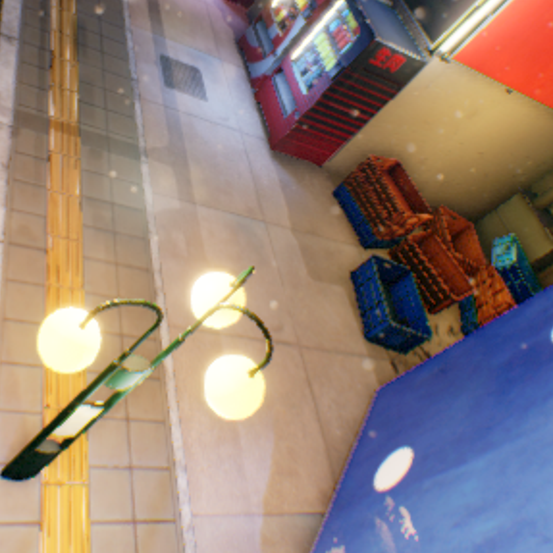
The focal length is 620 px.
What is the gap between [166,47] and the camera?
8.00 meters

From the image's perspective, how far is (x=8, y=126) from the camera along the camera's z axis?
5557mm

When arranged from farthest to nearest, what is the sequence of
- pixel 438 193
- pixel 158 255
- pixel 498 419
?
pixel 438 193 → pixel 158 255 → pixel 498 419

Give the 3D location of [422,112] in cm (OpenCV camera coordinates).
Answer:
(189, -220, 815)

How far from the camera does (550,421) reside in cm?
417

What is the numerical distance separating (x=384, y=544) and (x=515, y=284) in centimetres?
448

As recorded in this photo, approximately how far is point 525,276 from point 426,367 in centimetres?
324

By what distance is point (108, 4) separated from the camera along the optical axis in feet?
25.2

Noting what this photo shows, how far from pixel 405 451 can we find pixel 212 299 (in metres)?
2.74

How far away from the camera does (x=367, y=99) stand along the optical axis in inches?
303

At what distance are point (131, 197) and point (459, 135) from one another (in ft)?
16.1

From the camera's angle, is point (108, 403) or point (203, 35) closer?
point (108, 403)

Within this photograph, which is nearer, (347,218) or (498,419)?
(498,419)

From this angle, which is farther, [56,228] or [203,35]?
[203,35]

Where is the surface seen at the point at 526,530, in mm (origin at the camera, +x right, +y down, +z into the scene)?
(1209, 1197, 3655)

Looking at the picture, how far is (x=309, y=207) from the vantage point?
802cm

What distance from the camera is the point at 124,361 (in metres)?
3.14

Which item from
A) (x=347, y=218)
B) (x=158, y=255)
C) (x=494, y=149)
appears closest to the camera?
(x=158, y=255)

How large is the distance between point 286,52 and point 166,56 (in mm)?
1684

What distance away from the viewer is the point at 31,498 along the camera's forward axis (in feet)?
13.9

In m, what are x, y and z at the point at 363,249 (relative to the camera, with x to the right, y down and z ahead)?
(1.06, -0.43, 8.25)

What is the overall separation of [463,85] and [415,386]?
3.98 metres

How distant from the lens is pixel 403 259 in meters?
8.41
